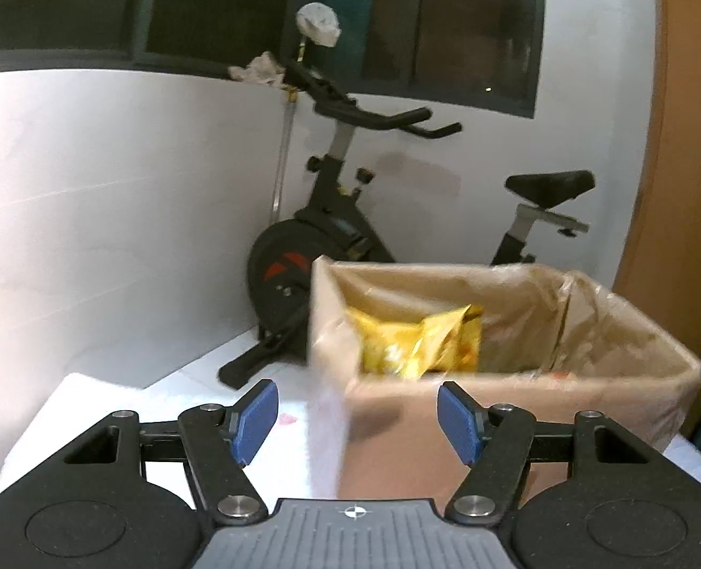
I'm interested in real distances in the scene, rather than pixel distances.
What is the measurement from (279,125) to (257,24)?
44.6 cm

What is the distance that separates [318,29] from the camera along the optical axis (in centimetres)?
133.6

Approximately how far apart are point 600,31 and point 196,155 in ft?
4.429

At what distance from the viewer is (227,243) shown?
4.505ft

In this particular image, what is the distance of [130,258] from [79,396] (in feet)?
2.197

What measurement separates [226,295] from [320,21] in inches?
44.30

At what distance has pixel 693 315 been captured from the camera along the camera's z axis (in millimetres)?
549

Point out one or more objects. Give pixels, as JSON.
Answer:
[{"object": "table", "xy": [96, 413]}]

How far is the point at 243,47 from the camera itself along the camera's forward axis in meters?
1.302

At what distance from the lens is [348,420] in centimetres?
18.3

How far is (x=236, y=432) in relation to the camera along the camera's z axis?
0.097 meters

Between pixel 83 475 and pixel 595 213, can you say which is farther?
pixel 595 213

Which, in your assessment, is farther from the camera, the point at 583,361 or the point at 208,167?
the point at 208,167

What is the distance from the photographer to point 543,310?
40.8cm

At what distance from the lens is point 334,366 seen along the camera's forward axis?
0.689 ft

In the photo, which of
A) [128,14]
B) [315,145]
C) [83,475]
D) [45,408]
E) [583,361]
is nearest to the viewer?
[83,475]

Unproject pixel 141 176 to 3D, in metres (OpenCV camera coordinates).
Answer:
(-0.580, -0.302, 0.981)

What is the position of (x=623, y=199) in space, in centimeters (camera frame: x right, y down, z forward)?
(84.4, -26.9, 101.8)
